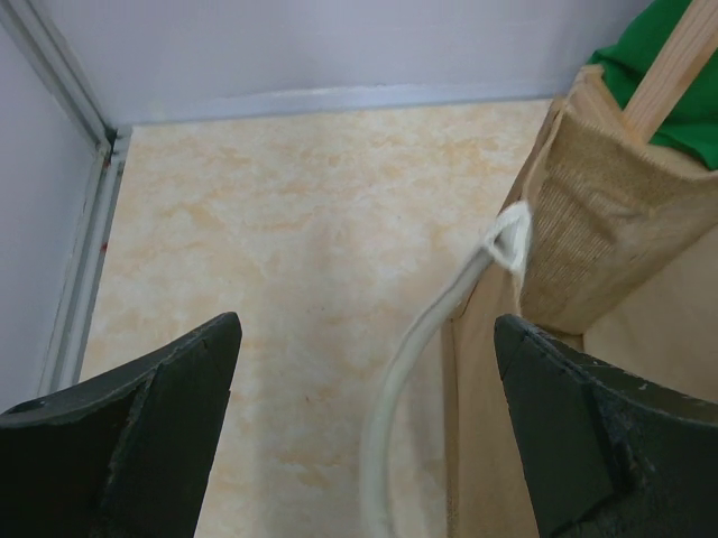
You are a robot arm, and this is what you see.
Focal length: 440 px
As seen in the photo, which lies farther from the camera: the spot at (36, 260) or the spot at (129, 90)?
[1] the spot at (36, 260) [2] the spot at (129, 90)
[2] the spot at (129, 90)
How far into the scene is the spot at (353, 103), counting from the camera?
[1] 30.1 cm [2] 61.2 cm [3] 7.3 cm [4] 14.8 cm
[2] 61.2 cm
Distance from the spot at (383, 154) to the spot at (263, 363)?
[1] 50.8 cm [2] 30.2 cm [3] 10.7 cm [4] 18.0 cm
[2] 30.2 cm
